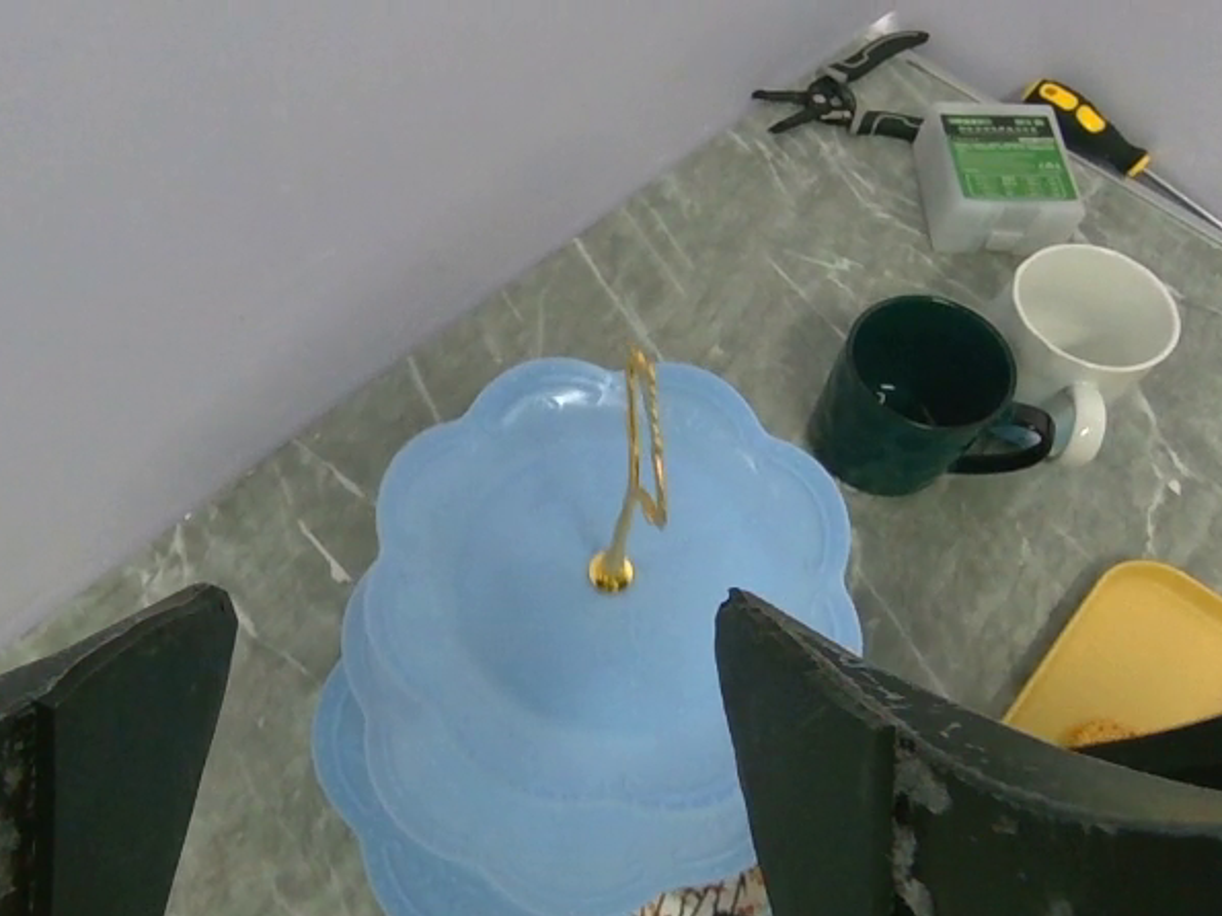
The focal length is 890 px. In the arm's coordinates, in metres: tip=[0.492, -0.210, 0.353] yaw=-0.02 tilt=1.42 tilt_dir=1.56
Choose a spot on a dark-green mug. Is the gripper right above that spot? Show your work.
Dark-green mug: at (880, 430)
Going straight down, the gripper lands at: (496, 776)
Error right in the image ≈ 0.197 m
Error up in the image ≈ 0.211 m
Image right, in the arm's axes = (cos(yaw), sin(yaw)) = (cos(-0.02), sin(-0.02)) = (1.000, -0.020)
Image up, in the arm's axes = (-sin(yaw), cos(yaw)) = (0.020, 1.000)
Move = error right × image right + error up × image up = 0.197 × (1.000, -0.020) + 0.211 × (0.020, 1.000) = (0.201, 0.207) m
New position = tip + move = (0.492, -0.210) + (0.201, 0.207) = (0.693, -0.003) m
Length of the move = √(0.201² + 0.207²) = 0.289 m
Lined up (within 0.02 m)? 0.289 ≥ 0.02, so no
